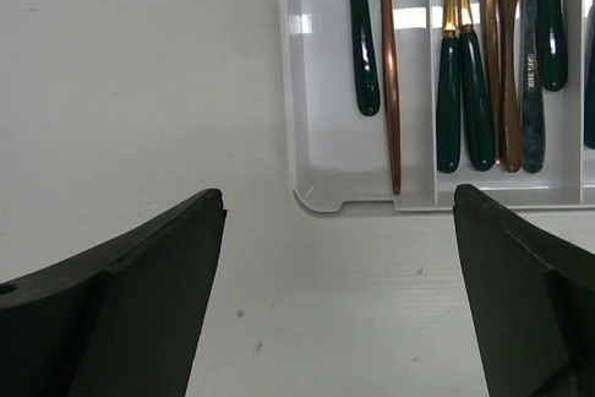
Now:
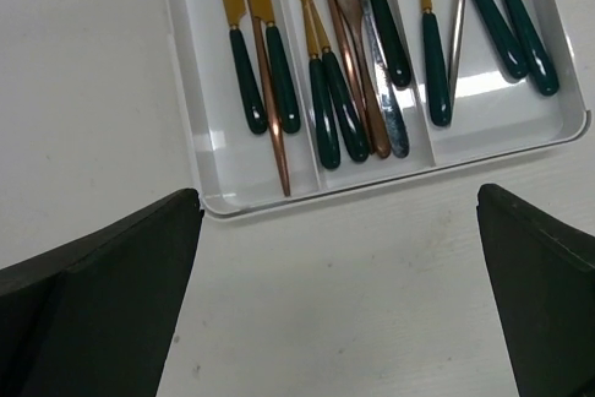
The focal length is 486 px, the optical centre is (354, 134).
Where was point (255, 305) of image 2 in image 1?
[330, 297]
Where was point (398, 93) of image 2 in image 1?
[546, 97]
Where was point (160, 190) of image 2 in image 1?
[242, 155]
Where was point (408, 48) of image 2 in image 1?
[571, 43]
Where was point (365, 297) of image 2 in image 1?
[453, 312]
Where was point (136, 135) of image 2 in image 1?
[220, 86]
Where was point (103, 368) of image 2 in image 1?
on the gripper
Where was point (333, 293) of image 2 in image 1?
[419, 301]
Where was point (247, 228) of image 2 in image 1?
[335, 215]
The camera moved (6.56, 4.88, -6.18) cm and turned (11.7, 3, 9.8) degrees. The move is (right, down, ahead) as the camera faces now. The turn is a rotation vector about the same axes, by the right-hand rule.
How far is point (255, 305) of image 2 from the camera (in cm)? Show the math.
In image 1: (330, 297)
Lens distortion: small
Corrected for the turn = (330, 297) rotated by (-11.7, -3, -9.8) degrees = (341, 422)
Parallax in y = 422 - 305 = 117 px
Pixels from centre = 422 - 134 = 288 px
Depth = (focal length · move down - pixels from centre · move ahead) / parallax = (486 · 4.88 - 288 · (-6.18)) / 117 = (2371.68 - (-1779.84)) / 117 = 4151.52 / 117 = 35.5 cm
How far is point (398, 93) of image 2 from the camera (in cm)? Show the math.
In image 1: (546, 97)
Lens distortion: small
Corrected for the turn = (546, 97) rotated by (-11.7, -3, -9.8) degrees = (517, 166)
Parallax in x = 517 - 398 = 119 px
Pixels from centre = 517 - 354 = 163 px
Depth = (focal length · move right - pixels from centre · move ahead) / parallax = (486 · 6.56 - 163 · (-6.18)) / 119 = (3188.16 - (-1007.34)) / 119 = 4195.5 / 119 = 35.3 cm
